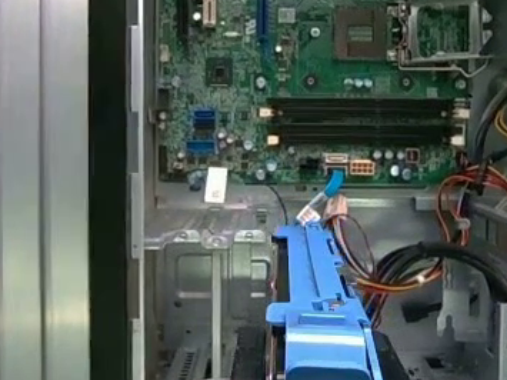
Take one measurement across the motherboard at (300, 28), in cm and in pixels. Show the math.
True size ≈ 24.8 cm
Edge pixels: (158, 25), (482, 33)
Apparent size = √((482 - 158)² + (33 - 25)²) = 324 px
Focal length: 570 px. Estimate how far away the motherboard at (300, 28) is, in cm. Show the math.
Distance = focal length · true size / apparent size = 570 · 24.8 / 324 = 43.6 cm
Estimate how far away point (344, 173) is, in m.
0.440
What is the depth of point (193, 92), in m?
0.442
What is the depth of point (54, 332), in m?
0.464
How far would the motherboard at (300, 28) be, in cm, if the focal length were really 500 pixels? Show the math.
Distance = focal length · true size / apparent size = 500 · 24.8 / 324 = 38.3 cm
